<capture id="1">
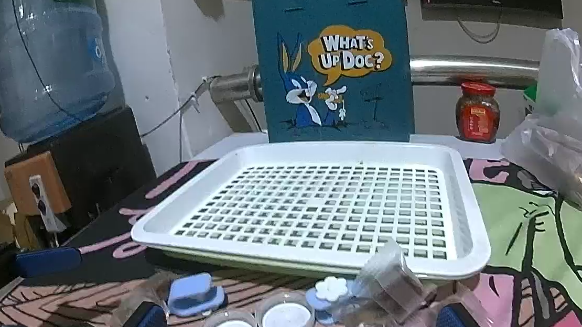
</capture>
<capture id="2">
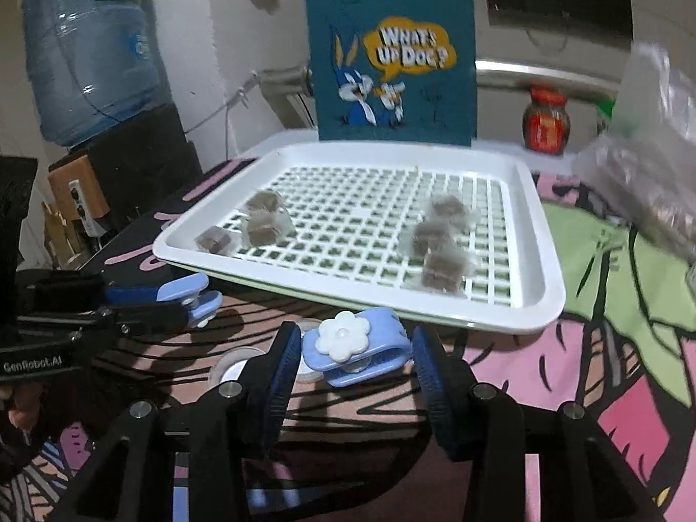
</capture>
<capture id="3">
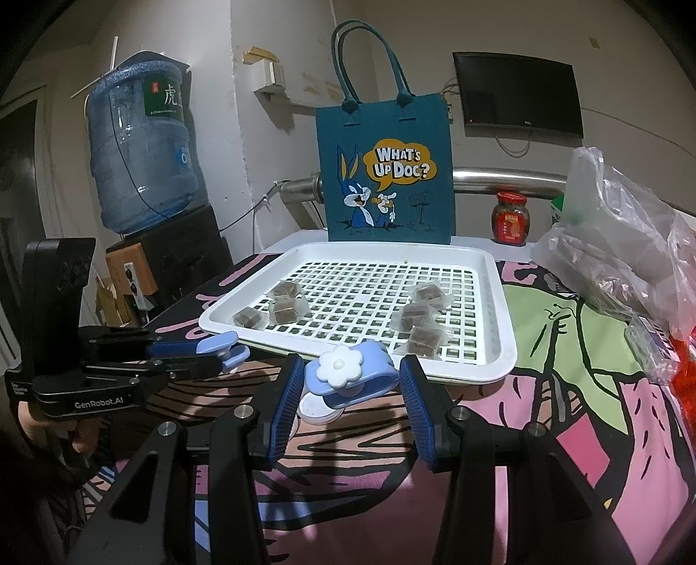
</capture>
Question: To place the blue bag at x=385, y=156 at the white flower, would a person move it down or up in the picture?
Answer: down

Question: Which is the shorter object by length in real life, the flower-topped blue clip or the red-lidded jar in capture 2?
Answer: the flower-topped blue clip

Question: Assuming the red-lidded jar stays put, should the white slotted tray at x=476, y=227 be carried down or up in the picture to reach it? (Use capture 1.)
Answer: up

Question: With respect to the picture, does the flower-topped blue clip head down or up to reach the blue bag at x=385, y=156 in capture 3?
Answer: up

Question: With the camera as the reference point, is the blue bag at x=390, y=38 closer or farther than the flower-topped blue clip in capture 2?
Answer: farther

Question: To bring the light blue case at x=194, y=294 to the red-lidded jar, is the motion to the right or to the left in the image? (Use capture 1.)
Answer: right

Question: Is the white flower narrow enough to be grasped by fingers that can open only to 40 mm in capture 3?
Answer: yes

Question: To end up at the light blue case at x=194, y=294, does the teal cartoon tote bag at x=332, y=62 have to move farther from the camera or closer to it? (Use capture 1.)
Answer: closer

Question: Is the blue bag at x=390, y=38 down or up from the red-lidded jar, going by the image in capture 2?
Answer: up

